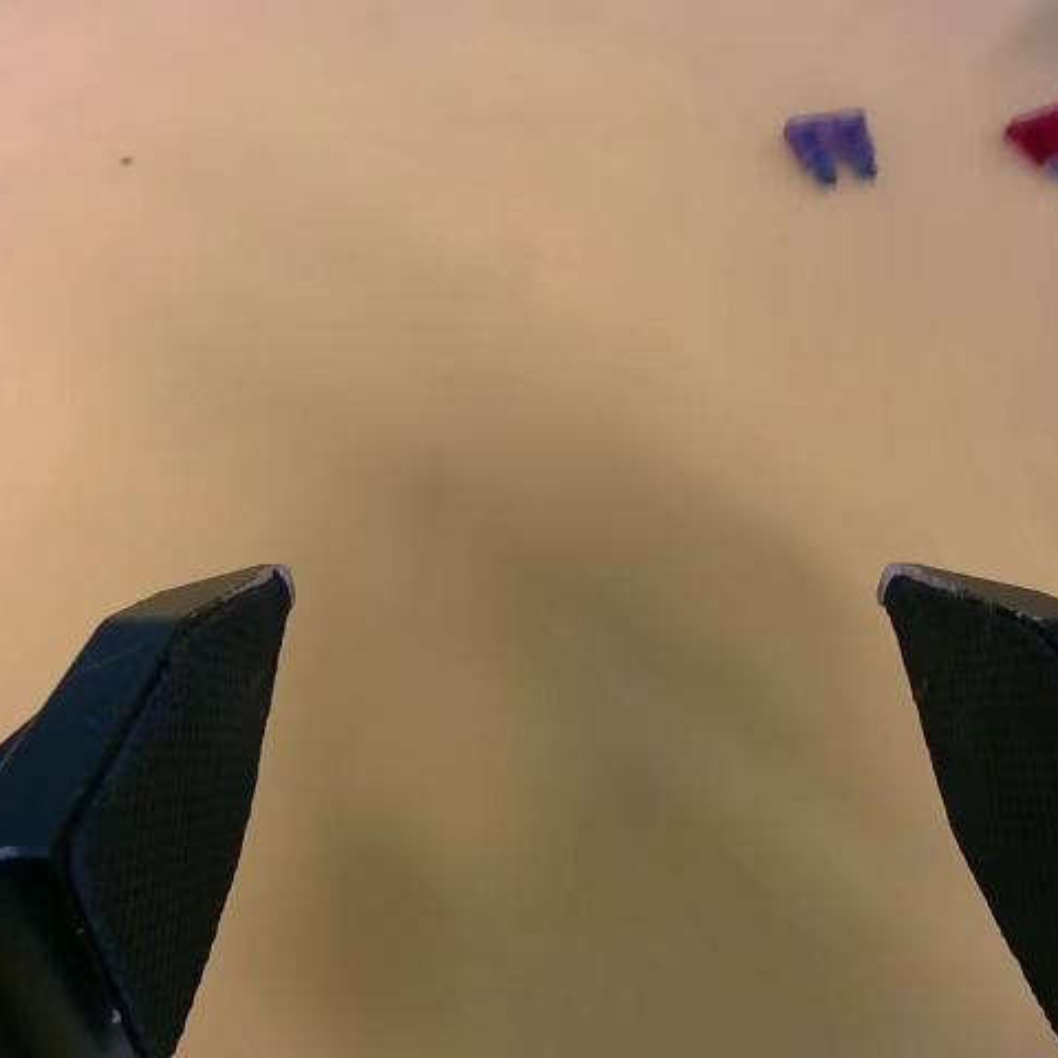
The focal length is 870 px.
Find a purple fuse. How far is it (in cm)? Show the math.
Pixel: (832, 146)
Edge pixels: (793, 155), (871, 142)
Apparent span = sqrt((871 - 793)^2 + (155 - 142)^2) = 79 px
Real span ≈ 1.9 cm
Depth = focal length * real span / apparent span = 870 * 1.9 / 79 = 20.9 cm
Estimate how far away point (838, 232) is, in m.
0.195
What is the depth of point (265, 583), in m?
0.097
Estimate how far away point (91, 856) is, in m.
0.058
